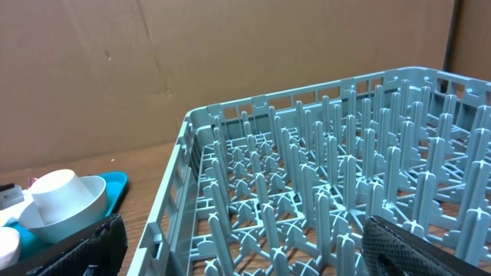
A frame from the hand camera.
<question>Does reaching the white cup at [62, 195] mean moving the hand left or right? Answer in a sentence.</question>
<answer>To bring the tool in line with the white cup at [62, 195], nudge it left.</answer>
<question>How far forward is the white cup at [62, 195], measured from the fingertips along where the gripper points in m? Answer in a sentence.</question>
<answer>Measured along the approach axis, the fingertips are short of the white cup at [62, 195] by 0.216 m.</answer>
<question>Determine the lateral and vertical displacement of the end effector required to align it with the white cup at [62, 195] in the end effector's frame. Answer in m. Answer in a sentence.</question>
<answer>To center the white cup at [62, 195] on the tool axis, the gripper moves 0.264 m left and 0.155 m down.</answer>
